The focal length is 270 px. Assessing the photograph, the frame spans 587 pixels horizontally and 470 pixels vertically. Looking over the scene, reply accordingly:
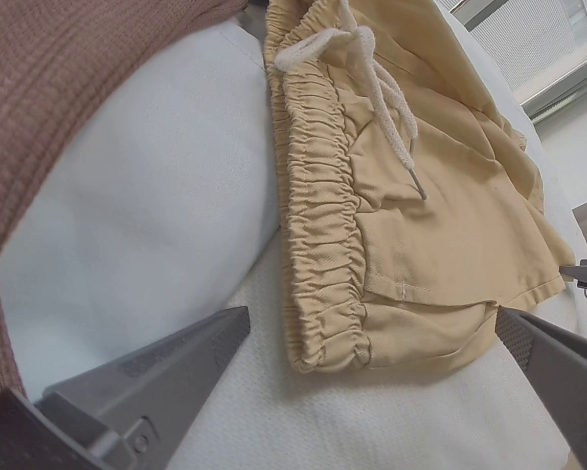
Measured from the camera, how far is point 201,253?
84mm

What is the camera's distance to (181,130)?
0.253 feet

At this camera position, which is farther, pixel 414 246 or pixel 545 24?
pixel 545 24

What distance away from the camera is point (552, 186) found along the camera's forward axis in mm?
497

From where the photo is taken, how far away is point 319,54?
0.111 metres

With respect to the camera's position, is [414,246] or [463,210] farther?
[463,210]

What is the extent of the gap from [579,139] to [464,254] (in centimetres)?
213.2

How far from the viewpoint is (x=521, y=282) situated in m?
0.171

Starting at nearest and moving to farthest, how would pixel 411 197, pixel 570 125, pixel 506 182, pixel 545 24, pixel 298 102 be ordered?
pixel 298 102, pixel 411 197, pixel 506 182, pixel 545 24, pixel 570 125

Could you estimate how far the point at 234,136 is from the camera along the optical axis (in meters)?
0.092

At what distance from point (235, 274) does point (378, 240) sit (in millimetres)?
56

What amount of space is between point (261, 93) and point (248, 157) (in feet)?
0.113

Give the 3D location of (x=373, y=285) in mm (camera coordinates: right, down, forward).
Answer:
(29, 20, 99)

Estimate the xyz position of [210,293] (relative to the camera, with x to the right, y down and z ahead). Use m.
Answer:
(-0.026, 0.019, 0.086)

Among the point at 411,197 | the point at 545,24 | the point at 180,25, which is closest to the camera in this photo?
the point at 180,25

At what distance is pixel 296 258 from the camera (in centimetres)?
9.0

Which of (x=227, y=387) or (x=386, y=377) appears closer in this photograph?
(x=227, y=387)

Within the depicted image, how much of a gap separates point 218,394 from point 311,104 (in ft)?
0.377

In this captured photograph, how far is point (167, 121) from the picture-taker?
0.074 meters

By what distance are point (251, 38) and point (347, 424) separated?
0.179 metres

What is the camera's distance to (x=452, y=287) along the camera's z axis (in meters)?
0.124

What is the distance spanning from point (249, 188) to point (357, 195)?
46 mm

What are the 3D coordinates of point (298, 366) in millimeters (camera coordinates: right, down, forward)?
(0, 45, 91)
